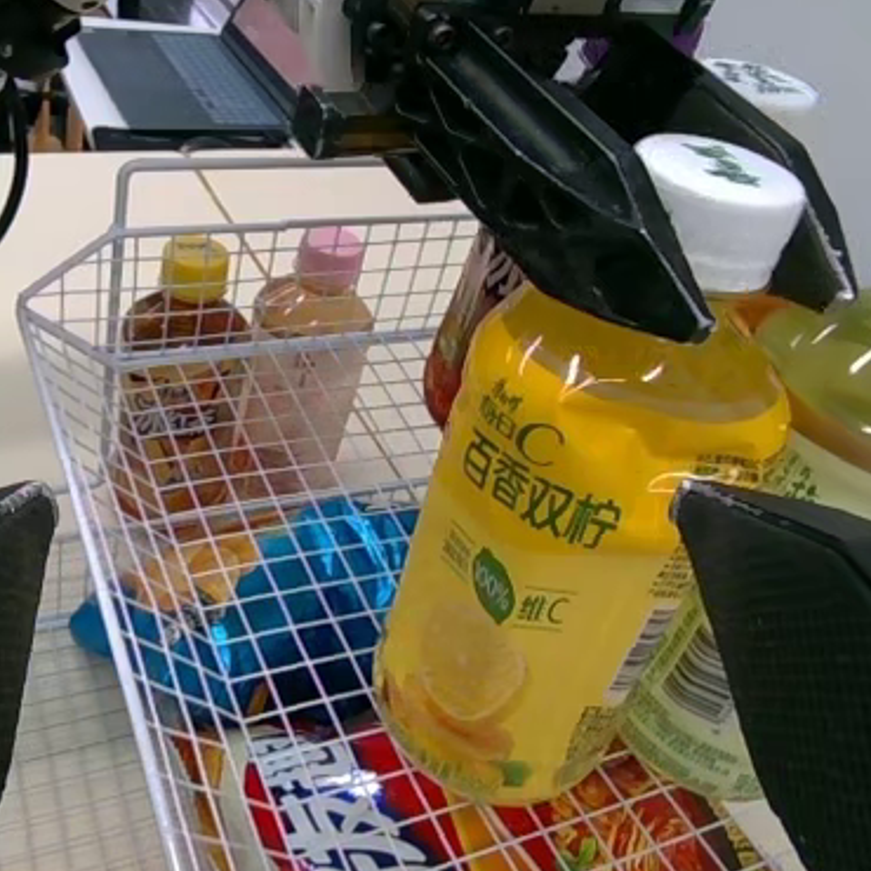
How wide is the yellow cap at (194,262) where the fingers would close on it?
2.8 cm, roughly.
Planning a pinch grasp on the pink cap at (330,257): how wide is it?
I'd estimate 3.0 cm.
